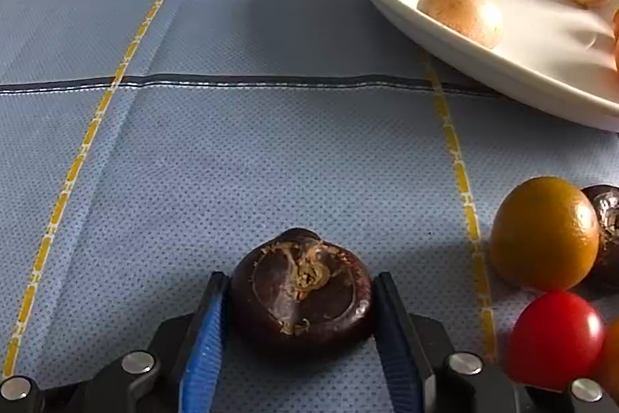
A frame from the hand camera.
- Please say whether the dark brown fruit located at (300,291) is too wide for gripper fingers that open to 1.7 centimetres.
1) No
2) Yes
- 2) Yes
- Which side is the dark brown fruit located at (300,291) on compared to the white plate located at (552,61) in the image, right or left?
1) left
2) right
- 1) left
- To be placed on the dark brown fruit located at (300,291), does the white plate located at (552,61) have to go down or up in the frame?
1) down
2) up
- 1) down
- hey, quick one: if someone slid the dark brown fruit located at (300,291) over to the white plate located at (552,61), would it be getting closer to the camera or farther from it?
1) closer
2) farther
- 2) farther
